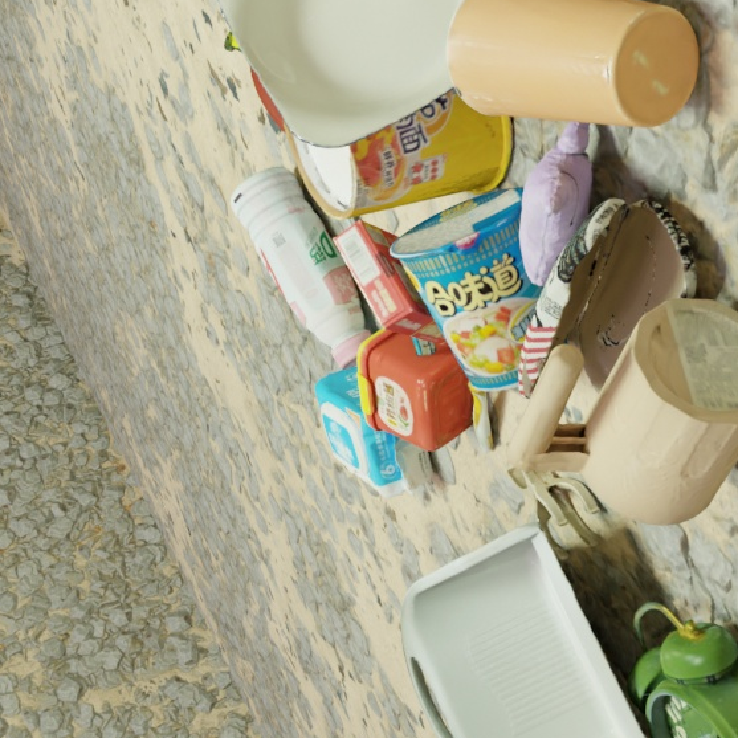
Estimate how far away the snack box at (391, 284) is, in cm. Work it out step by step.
Edges: (357, 220), (422, 340)
True size ≈ 9.7 cm
Apparent size = √((422 - 357)² + (340 - 220)²) = 136 px
Focal length ≈ 1220 px
Distance = focal length × true size / apparent size = 1220 × 9.7 / 136 = 87.0 cm
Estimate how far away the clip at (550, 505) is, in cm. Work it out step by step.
Edges: (516, 466), (569, 554)
True size ≈ 7.4 cm
Apparent size = √((569 - 516)² + (554 - 466)²) = 103 px
Distance = focal length × true size / apparent size = 1220 × 7.4 / 103 = 87.7 cm
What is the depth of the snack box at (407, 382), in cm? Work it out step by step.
Edges: (414, 337), (415, 446)
True size ≈ 8.8 cm
Apparent size = √((415 - 414)² + (446 - 337)²) = 109 px
Distance = focal length × true size / apparent size = 1220 × 8.8 / 109 = 98.5 cm
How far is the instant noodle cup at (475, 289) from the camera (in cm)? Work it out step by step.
Edges: (418, 223), (516, 385)
True size ≈ 12.3 cm
Apparent size = √((516 - 418)² + (385 - 223)²) = 189 px
Distance = focal length × true size / apparent size = 1220 × 12.3 / 189 = 79.4 cm
